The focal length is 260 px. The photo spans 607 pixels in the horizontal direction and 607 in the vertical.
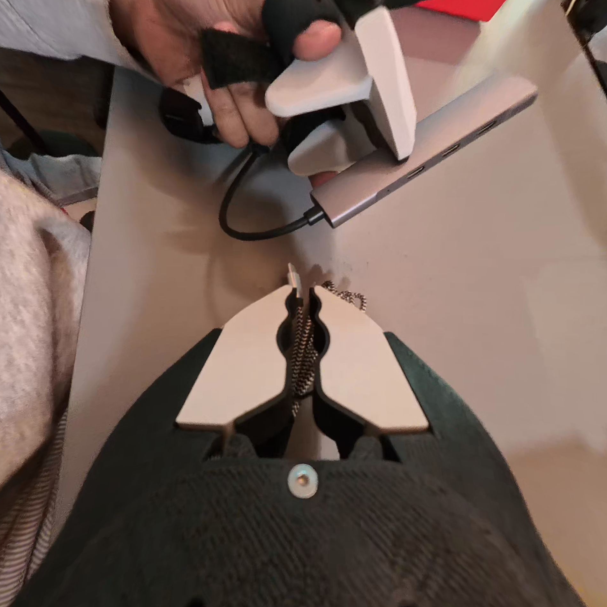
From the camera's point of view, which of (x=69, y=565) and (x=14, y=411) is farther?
(x=14, y=411)

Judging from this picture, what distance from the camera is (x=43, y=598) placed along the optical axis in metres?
0.04

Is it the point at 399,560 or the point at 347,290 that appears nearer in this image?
the point at 399,560

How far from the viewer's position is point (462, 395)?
7.29 inches

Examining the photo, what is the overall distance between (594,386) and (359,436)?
0.28 meters

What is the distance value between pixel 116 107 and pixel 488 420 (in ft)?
1.14

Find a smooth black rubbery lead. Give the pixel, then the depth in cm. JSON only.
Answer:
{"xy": [251, 236], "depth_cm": 14.9}

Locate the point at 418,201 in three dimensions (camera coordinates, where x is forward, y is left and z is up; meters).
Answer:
(0.226, -0.101, 0.089)

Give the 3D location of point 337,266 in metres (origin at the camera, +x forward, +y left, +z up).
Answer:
(0.191, -0.026, 0.027)

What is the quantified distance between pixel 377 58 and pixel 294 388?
160 millimetres

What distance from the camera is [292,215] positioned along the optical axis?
19.3cm

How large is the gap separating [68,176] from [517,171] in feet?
1.48

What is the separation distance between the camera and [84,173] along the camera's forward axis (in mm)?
257

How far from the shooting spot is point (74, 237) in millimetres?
173

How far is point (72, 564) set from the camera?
0.04m

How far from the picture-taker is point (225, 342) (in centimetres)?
9.0

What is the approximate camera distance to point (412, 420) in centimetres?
6.6

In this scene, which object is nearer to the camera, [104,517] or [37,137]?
[104,517]
